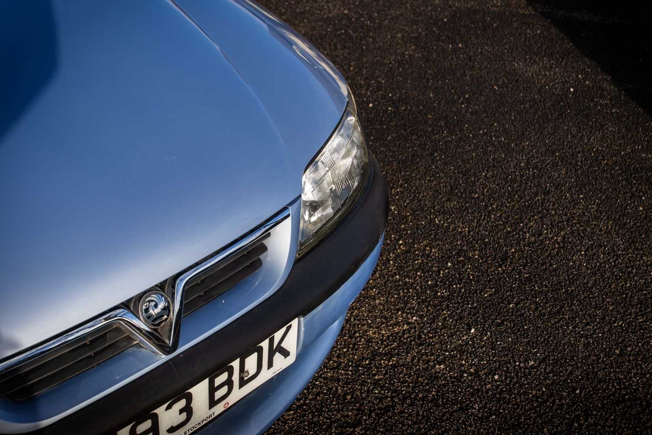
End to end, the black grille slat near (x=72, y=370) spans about 0.24 meters.
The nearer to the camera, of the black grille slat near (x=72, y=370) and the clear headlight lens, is the black grille slat.
